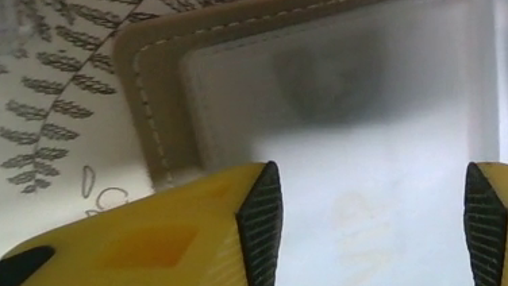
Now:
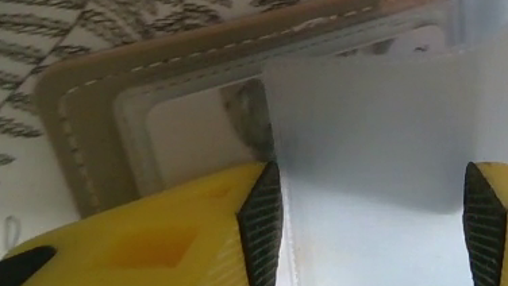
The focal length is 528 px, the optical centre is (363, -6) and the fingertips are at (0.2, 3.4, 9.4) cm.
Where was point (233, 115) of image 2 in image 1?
[282, 80]
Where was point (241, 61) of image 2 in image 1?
[291, 29]
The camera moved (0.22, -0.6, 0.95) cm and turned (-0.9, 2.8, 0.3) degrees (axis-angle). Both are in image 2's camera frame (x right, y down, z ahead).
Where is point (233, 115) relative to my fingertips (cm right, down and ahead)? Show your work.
Same point in image 1: (282, 80)
Lens distortion: small
Without the rotation = (282, 80) rotated by (0.9, -2.8, -0.3) degrees = (256, 73)
Parallax in y = 73 − 115 = -42 px
Pixels from centre = 73 − (-6) = 79 px
Depth = (focal length × move down − pixels from centre × move ahead) ÷ parallax = (528 × (-0.6) − 79 × 0.95) ÷ (-42) = (-316.8 − 75.05) ÷ (-42) = -391.85 ÷ (-42) = 9.3 cm
Right of the camera = (x − centre x) × depth ÷ focal length = (233 − 363) × 9.3 ÷ 528 = -2.3 cm
Down from the camera = (y − centre y) × depth ÷ focal length = (115 − (-6)) × 9.3 ÷ 528 = 2.1 cm
Offset = (right, down, depth) − fingertips = (-2.3, 2.1, 9.3) − (0.2, 3.4, 9.4) = (-2.5, -1.3, -0.1) cm
Would the fingertips close on that exact spot? maybe
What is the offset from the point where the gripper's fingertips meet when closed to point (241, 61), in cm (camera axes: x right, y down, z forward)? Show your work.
Same point in image 1: (291, 29)
Lens distortion: small
Without the rotation = (291, 29) rotated by (0.9, -2.8, -0.3) degrees = (265, 21)
Parallax in y = 21 − 61 = -40 px
Pixels from centre = 21 − (-6) = 27 px
Depth = (focal length × move down − pixels from centre × move ahead) ÷ parallax = (528 × (-0.6) − 27 × 0.95) ÷ (-40) = (-316.8 − 25.65) ÷ (-40) = -342.45 ÷ (-40) = 8.6 cm
Right of the camera = (x − centre x) × depth ÷ focal length = (241 − 363) × 8.6 ÷ 528 = -2.0 cm
Down from the camera = (y − centre y) × depth ÷ focal length = (61 − (-6)) × 8.6 ÷ 528 = 1.1 cm
Offset = (right, down, depth) − fingertips = (-2.0, 1.1, 8.6) − (0.2, 3.4, 9.4) = (-2.2, -2.3, -0.8) cm
Would the fingertips close on that exact spot? no
